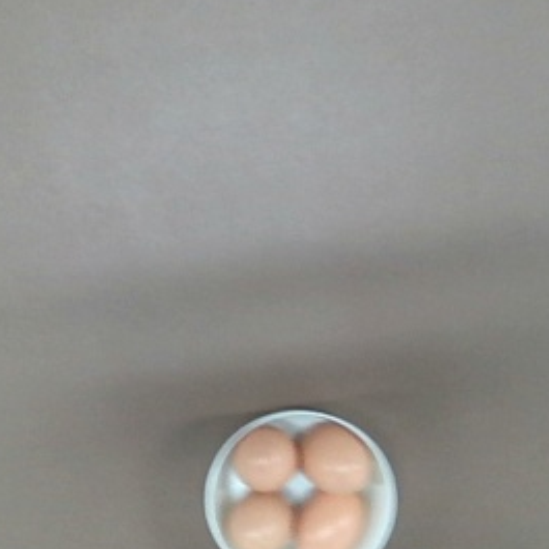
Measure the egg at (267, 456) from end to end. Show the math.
Physical size ≈ 4.1 cm
Edge pixels: (243, 481), (288, 436)
Size in the image = √((288 − 243)² + (481 − 436)²) = 64 px
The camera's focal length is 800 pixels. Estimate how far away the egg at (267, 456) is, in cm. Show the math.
Distance from the camera = focal length × physical size / size in the image = 800 × 4.1 / 64 = 51.2 cm
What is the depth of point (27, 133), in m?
0.545
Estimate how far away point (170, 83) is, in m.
0.537
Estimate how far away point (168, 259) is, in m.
0.550
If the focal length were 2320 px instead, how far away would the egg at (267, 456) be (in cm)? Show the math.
Distance from the camera = focal length × physical size / size in the image = 2320 × 4.1 / 64 = 148.6 cm
